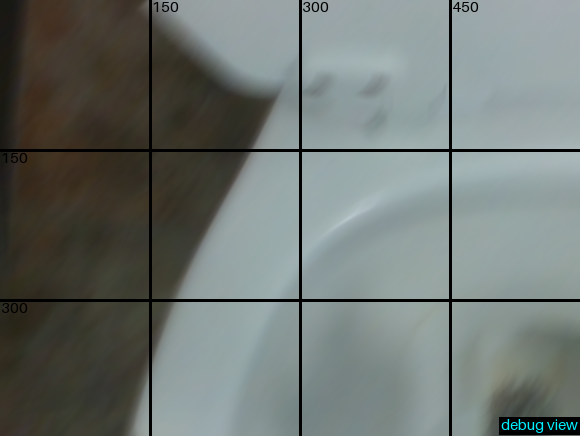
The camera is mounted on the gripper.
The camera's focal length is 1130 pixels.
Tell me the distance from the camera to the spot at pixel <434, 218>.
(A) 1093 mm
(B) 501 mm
B
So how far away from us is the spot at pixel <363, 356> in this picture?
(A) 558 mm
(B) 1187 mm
A
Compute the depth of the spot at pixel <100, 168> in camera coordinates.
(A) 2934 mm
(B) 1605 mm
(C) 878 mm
C
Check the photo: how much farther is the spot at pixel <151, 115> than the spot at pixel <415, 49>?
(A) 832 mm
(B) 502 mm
B
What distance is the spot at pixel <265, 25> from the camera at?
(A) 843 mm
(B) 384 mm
B
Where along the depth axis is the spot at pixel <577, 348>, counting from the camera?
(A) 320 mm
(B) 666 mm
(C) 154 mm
B
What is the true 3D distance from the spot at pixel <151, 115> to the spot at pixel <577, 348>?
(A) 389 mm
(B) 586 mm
A
